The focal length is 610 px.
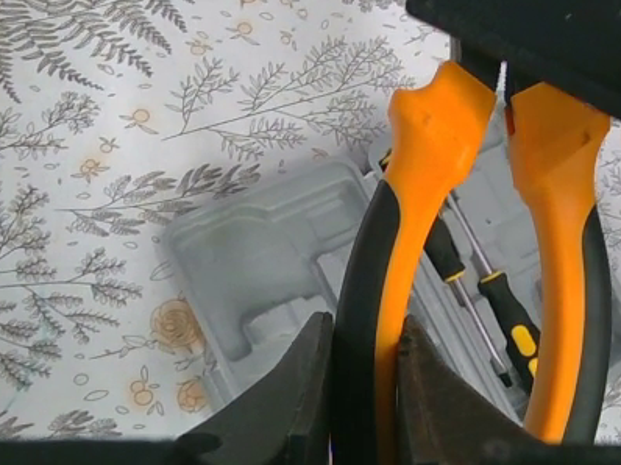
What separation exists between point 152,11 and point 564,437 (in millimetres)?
349

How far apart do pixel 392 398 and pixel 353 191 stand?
9.98 inches

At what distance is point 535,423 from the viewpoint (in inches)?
4.75

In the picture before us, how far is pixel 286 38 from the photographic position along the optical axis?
397 millimetres

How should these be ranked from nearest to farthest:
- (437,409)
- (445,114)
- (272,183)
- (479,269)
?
(437,409)
(445,114)
(272,183)
(479,269)

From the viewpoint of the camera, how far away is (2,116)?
0.348m

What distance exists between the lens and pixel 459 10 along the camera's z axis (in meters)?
0.106

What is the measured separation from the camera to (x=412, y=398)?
91mm

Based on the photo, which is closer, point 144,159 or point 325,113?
point 144,159

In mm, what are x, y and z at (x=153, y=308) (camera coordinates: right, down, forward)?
(-84, 41, 338)

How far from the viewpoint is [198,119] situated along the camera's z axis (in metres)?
0.371

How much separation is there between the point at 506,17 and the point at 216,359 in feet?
0.893

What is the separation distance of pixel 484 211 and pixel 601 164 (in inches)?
4.66

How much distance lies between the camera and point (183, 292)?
1.091ft

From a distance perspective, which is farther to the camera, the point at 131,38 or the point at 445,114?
the point at 131,38

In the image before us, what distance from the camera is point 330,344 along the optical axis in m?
0.121

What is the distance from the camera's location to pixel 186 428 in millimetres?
325

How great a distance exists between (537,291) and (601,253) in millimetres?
283

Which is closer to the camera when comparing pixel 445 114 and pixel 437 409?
pixel 437 409

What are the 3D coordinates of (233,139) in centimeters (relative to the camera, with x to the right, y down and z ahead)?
(-4.5, -5.5, 37.2)

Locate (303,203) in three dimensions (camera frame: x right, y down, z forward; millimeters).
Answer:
(-3, -17, 363)

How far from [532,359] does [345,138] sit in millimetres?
179

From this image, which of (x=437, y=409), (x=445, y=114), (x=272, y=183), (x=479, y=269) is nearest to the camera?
(x=437, y=409)
